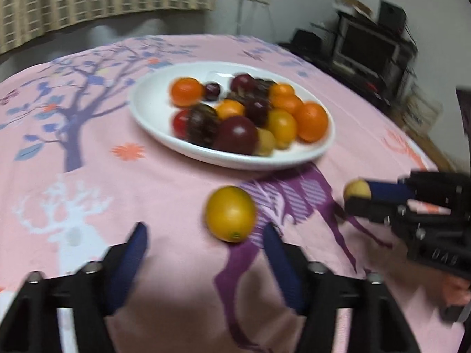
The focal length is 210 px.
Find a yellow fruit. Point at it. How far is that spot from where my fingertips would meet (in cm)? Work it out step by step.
Where the fingertips would meet: pixel (203, 228), depth: about 13.1 cm
Yellow fruit: pixel (231, 211), depth: about 13.2 cm
Forward = object depth - fingertip depth = 13.2 - 13.1 = 0.1 cm
Right of the fingertips: about 1.7 cm
Down from the fingertips: about -1.1 cm
Distance = sqrt(forward^2 + right^2 + down^2) = sqrt(0.1^2 + 1.7^2 + (-1.1)^2) = 2.0 cm
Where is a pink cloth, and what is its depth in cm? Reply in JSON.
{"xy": [51, 174], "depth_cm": 17.4}
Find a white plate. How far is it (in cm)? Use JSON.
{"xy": [152, 108], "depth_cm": 24.6}
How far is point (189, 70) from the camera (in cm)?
31.3
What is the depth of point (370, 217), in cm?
11.7
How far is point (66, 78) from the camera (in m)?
0.335
